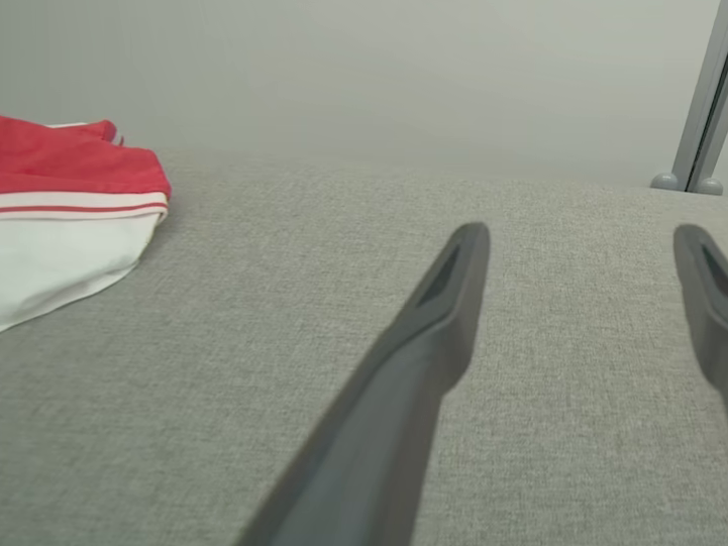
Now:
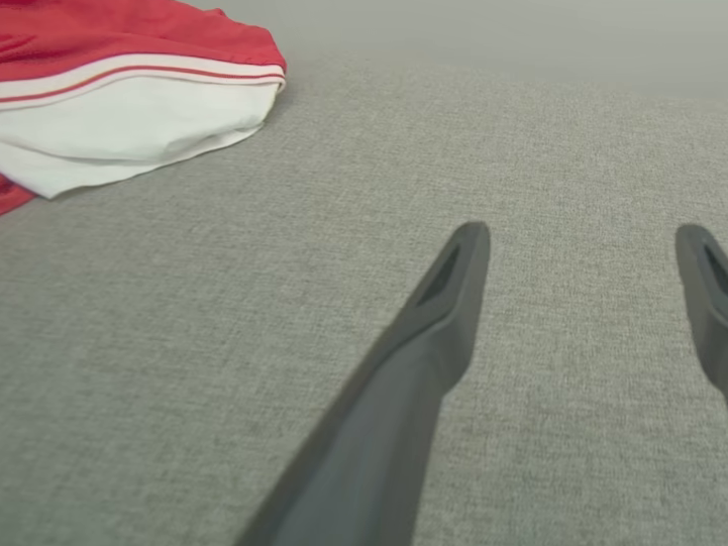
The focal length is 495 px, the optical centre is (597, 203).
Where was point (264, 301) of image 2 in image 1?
[110, 501]
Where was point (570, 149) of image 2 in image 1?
hidden
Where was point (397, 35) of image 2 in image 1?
[319, 118]
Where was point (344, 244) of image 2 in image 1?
[210, 418]
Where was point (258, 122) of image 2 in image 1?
[133, 261]
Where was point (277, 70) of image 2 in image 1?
[159, 197]
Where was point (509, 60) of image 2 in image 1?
[437, 140]
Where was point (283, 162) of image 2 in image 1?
[153, 312]
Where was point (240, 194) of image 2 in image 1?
[99, 357]
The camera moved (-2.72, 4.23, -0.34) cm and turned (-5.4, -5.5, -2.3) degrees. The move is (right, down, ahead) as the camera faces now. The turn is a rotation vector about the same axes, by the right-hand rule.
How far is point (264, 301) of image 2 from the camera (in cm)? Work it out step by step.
Same point in image 1: (110, 501)
Lens distortion: too large to triangulate
Estimated depth ≈ 18.4 cm
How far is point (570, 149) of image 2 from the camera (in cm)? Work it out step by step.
Same point in image 1: hidden, so can't triangulate
Estimated depth ≈ 29.5 cm
